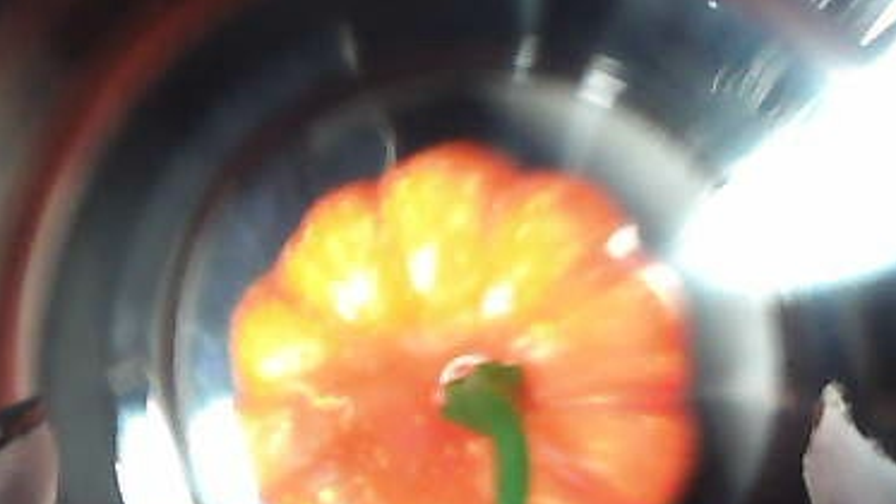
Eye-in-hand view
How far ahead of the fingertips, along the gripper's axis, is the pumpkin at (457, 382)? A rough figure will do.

25mm

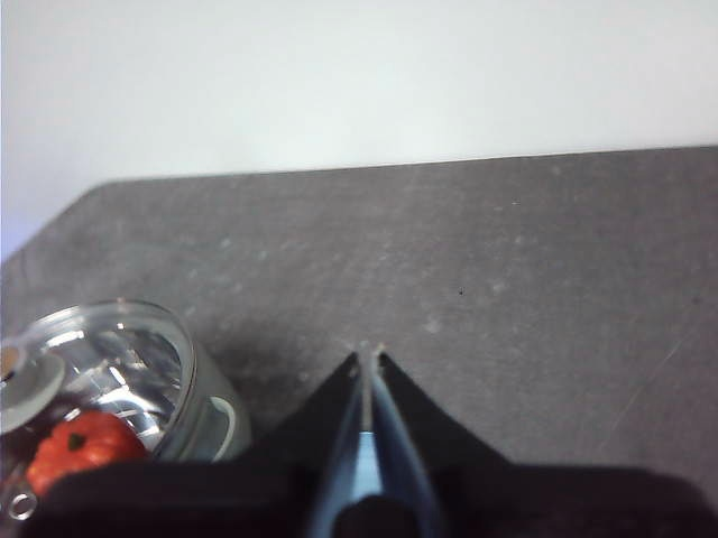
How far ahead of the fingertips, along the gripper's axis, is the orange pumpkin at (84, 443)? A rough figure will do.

196mm

